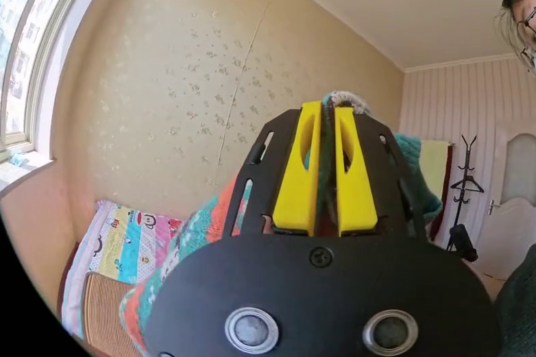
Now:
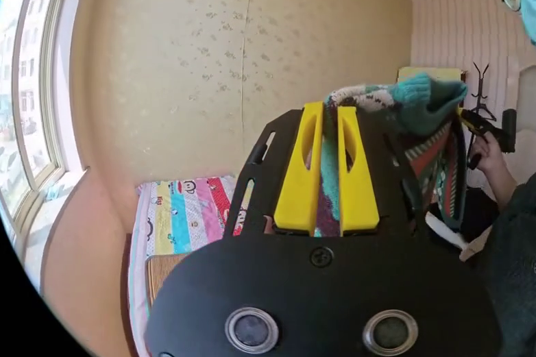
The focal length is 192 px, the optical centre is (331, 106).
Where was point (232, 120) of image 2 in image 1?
[207, 164]
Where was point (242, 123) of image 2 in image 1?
[217, 171]
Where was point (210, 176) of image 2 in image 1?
[172, 217]
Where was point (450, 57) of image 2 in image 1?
[438, 130]
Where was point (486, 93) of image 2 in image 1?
[474, 165]
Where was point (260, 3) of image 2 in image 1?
[259, 55]
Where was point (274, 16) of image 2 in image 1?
[270, 70]
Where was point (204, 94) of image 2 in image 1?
[185, 131]
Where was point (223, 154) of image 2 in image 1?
[191, 197]
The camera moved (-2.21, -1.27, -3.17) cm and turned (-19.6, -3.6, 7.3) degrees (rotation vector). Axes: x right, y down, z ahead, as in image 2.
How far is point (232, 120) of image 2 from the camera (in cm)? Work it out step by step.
Match in image 1: (207, 164)
Lens distortion: too large to triangulate
Depth ≈ 139.4 cm
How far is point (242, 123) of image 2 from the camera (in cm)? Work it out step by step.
Match in image 1: (217, 171)
Lens distortion: too large to triangulate
Depth ≈ 144.5 cm
